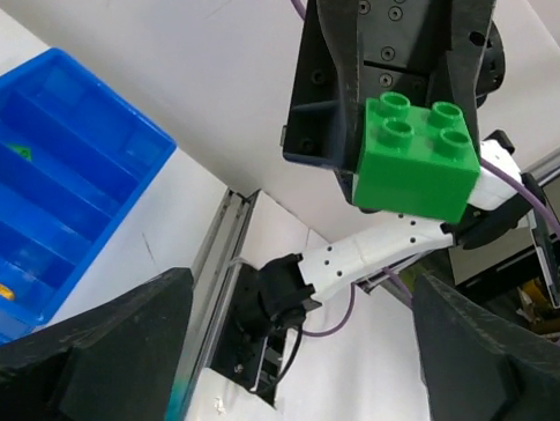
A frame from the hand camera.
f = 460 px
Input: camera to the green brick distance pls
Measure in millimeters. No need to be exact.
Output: Roughly 122mm from the viewpoint.
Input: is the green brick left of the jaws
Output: No
